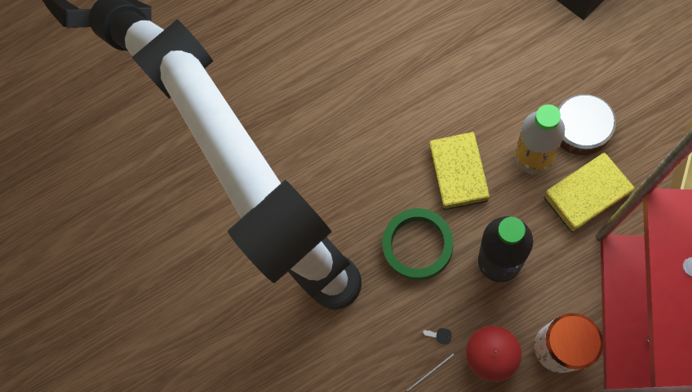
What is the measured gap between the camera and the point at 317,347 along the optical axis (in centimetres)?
94.9

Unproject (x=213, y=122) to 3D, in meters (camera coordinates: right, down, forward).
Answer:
(-0.121, -0.068, 0.607)

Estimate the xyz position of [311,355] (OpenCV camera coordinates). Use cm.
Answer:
(-4.9, 22.8, 94.7)

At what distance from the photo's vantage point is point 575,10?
102.7cm

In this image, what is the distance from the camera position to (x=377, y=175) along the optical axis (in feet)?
3.314

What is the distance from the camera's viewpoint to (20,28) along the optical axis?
1.189 m

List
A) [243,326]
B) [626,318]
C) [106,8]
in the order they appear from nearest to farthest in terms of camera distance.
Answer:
[106,8] < [626,318] < [243,326]

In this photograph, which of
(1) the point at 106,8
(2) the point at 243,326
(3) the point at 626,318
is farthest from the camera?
(2) the point at 243,326

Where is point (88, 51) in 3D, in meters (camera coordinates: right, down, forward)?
(-0.447, -0.252, 1.153)

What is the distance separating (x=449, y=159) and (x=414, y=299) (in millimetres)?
209

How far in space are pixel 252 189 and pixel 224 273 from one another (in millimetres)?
481

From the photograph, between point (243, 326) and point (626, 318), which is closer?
point (626, 318)

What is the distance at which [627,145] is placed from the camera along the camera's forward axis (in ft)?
3.171

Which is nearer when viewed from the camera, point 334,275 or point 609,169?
point 334,275

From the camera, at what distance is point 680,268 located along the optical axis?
2.257ft

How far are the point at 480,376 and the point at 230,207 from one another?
0.447 meters

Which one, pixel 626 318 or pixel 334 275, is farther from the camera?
pixel 626 318

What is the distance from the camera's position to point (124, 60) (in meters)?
1.136

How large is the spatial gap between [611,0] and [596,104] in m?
0.198

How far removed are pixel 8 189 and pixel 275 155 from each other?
1.486 feet

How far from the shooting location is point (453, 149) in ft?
3.205

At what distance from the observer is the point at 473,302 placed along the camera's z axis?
93.5 cm

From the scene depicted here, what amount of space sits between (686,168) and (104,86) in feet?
2.993
